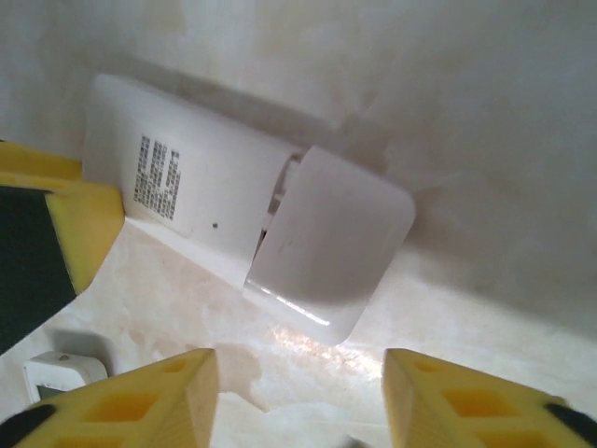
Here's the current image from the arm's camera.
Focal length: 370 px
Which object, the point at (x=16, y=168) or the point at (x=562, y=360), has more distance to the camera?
The point at (x=16, y=168).
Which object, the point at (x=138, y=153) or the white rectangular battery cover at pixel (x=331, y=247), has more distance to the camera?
The point at (x=138, y=153).
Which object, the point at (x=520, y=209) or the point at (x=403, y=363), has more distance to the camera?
The point at (x=520, y=209).
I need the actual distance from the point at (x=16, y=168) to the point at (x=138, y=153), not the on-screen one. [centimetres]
5.9 centimeters.
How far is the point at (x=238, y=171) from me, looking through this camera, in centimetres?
11.7 centimeters.
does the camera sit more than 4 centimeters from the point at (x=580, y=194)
Yep.
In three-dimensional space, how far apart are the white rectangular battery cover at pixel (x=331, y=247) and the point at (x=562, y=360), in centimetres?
7.3 centimeters.
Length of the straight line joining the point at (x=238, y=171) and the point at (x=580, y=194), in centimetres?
9.6 centimeters.
